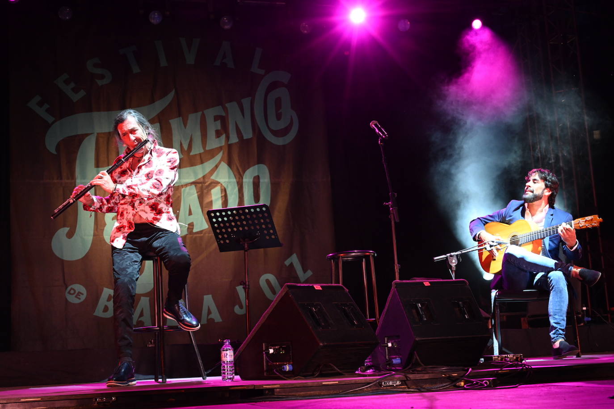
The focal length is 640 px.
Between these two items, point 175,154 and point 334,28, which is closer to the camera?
point 175,154

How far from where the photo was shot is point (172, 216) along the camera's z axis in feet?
13.2

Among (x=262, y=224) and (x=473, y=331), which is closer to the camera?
(x=473, y=331)

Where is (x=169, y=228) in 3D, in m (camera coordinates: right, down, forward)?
(-0.84, 0.15, 3.94)

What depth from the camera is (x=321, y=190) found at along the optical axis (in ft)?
20.8

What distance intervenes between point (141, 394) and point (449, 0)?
501 cm

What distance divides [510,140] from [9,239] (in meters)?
4.98

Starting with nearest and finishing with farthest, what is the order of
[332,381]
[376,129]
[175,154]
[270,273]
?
[332,381] < [175,154] < [376,129] < [270,273]

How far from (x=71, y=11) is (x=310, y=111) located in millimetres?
2404

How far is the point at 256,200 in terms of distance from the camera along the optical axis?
6191mm

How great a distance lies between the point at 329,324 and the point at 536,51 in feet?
14.5

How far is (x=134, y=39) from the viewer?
6.11 m

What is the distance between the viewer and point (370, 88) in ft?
22.0

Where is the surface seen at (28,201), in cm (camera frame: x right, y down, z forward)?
(-245, -3, 566)

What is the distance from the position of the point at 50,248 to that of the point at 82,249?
0.27 meters

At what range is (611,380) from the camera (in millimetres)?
3664

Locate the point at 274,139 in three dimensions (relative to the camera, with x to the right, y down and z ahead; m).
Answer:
(-0.32, -0.64, 6.35)

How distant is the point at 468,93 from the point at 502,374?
12.9 ft

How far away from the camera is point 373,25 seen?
6648 mm

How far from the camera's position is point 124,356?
3652mm

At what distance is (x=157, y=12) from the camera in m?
6.05

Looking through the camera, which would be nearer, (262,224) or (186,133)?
(262,224)

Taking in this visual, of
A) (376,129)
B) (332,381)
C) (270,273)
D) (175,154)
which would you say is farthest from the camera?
(270,273)
